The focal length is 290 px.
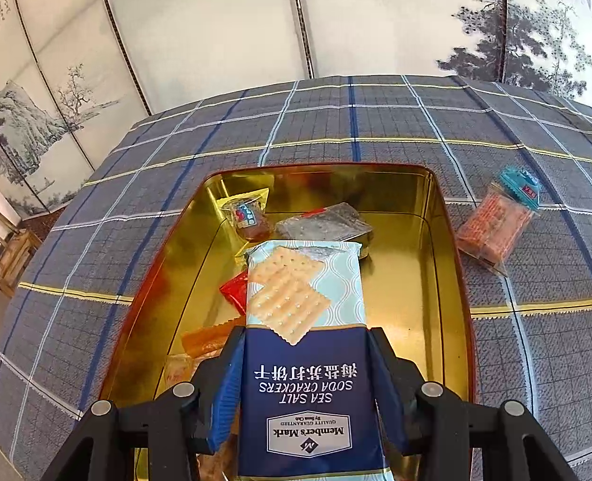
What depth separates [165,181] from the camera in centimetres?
34.0

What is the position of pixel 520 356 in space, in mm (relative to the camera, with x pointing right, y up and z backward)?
(137, -69, -128)

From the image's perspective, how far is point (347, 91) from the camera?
1.435 ft

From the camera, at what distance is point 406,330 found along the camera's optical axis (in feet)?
0.526

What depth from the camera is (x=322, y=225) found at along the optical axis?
0.183m

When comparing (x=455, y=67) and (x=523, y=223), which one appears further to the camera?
(x=455, y=67)

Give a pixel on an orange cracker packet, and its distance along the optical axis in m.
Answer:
(493, 229), 0.174 m

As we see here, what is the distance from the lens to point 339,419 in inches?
3.46

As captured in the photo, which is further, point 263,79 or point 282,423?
point 263,79

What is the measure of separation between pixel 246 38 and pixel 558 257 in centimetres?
73.8

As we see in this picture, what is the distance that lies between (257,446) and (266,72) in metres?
0.758

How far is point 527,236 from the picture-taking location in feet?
0.608

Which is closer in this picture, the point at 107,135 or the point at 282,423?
the point at 282,423

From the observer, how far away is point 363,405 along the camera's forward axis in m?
0.090

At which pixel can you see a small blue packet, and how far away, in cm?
(521,184), 19.6 cm

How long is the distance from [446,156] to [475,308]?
0.588 ft

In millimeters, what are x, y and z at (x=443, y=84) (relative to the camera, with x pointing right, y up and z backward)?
(265, 293, -430)

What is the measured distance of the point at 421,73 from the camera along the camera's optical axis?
0.585 metres

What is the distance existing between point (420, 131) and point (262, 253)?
283 millimetres

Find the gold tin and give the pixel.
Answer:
(448, 232)
